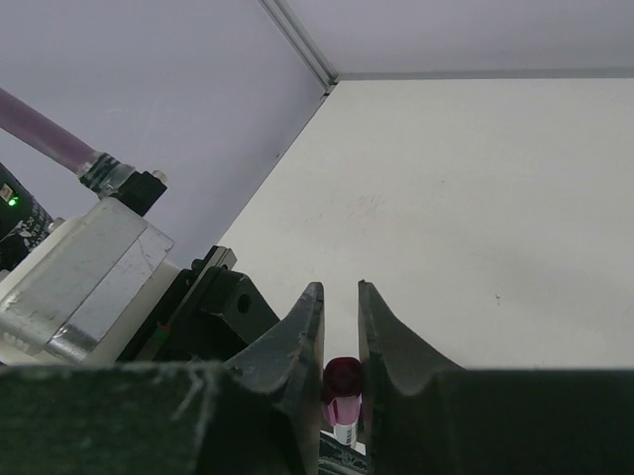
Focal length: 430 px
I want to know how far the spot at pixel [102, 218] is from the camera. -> Close to 125 mm.
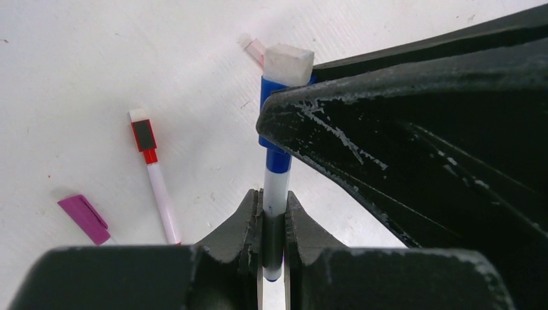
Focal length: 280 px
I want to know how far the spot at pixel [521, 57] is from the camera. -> Close to 52 mm.
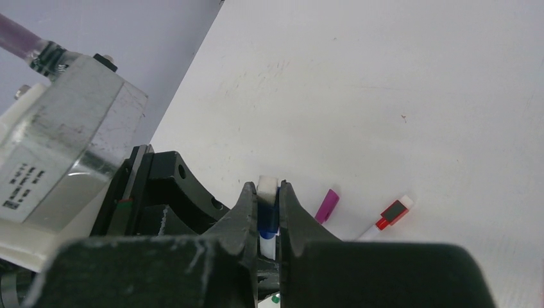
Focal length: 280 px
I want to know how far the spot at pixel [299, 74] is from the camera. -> Close to 420 mm.
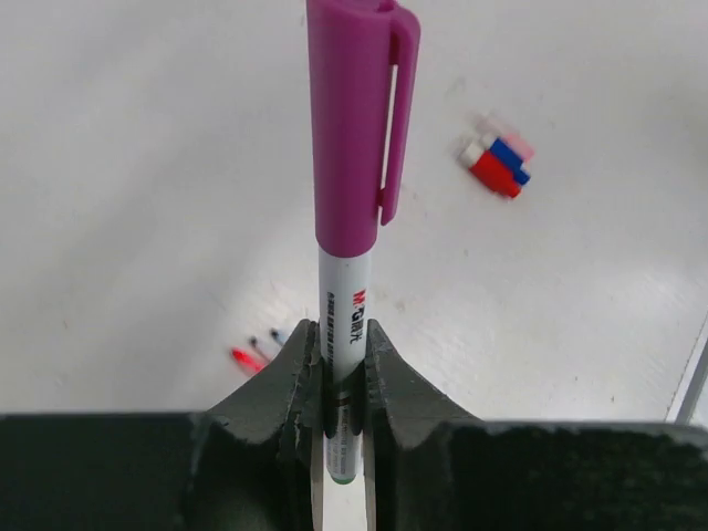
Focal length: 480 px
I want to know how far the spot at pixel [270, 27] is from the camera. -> Close to 284 mm.
